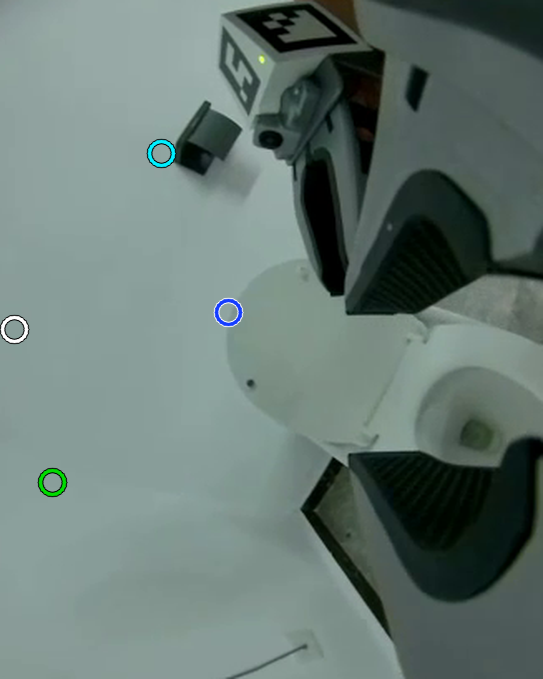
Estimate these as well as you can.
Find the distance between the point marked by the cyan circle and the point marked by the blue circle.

The straight-line distance between the point marked by the cyan circle and the point marked by the blue circle is 52.9 cm.

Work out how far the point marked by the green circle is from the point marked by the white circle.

The real-world distance between the point marked by the green circle and the point marked by the white circle is approximately 48.8 cm.

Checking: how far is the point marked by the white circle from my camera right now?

From where the picture was taken, the point marked by the white circle is about 52.0 cm away.

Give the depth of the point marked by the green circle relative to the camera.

The point marked by the green circle has a depth from the camera of 49.8 cm.

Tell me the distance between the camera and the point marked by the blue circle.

From where the picture was taken, the point marked by the blue circle is about 78.0 cm away.

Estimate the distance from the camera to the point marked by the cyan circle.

The point marked by the cyan circle is at a depth of 62.9 cm.

